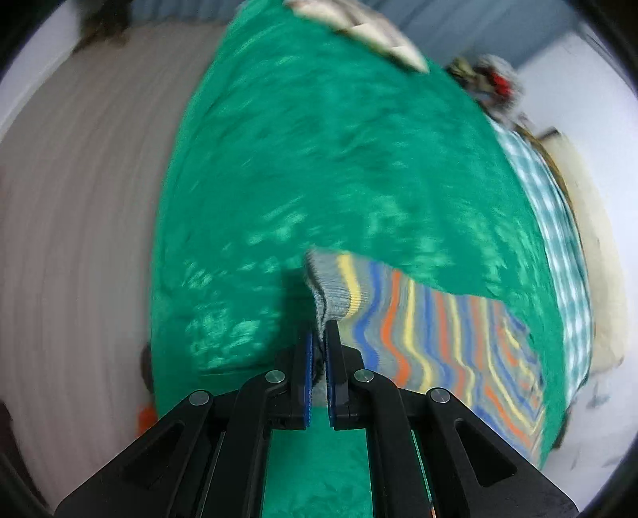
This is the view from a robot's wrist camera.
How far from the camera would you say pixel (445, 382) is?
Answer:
approximately 6.6 inches
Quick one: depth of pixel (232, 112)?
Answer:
approximately 6.5 inches
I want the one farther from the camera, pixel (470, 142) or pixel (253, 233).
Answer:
pixel (470, 142)
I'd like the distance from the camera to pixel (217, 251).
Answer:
approximately 5.2 inches
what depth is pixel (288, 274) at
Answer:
approximately 5.5 inches
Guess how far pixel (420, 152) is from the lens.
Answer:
approximately 10.9 inches
